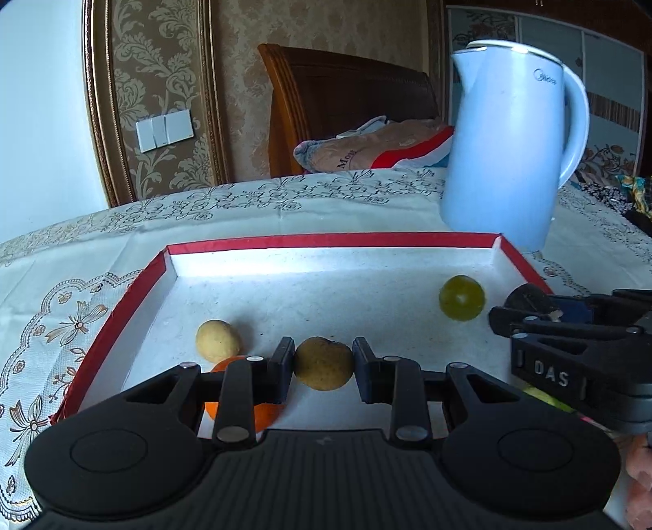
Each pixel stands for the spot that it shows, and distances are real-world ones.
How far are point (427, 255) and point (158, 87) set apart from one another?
2.773 feet

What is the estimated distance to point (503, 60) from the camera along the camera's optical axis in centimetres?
21.3

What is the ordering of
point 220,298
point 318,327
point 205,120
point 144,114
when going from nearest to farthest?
point 318,327 < point 220,298 < point 144,114 < point 205,120

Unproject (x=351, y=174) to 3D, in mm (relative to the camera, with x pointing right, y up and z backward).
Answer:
(50, 171, -520)

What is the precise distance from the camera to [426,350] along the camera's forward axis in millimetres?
193

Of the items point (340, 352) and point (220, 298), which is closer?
point (340, 352)

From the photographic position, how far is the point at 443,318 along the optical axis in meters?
0.217

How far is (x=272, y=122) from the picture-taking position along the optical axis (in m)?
1.052

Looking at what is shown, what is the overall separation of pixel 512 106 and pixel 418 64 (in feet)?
8.009

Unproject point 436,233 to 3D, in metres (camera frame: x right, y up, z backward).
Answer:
(0.102, 0.034, -0.259)

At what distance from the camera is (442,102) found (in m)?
2.589

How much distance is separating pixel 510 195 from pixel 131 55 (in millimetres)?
909

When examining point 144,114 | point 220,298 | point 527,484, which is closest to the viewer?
point 527,484

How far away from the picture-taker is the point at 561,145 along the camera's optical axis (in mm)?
255

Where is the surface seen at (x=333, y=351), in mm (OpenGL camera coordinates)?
(5, -36, -137)

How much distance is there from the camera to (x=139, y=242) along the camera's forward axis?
1.127 ft

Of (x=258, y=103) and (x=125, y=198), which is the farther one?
(x=258, y=103)

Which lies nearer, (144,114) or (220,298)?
(220,298)

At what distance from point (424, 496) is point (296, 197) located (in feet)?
1.400

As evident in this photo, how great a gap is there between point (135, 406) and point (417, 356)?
17.1 centimetres

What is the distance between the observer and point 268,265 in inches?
10.55

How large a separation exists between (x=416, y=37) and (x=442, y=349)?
8.850ft

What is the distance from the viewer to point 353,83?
128.7cm
